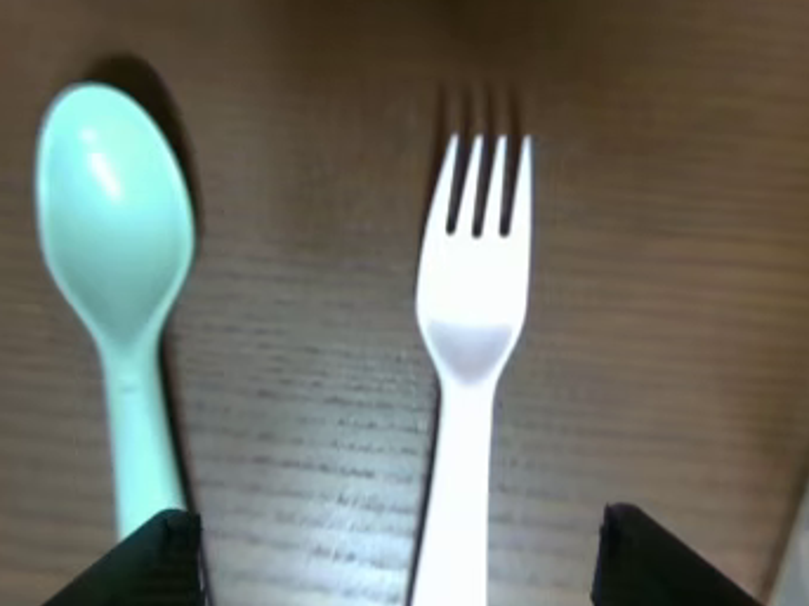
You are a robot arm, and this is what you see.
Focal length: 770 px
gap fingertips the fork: 95 millimeters
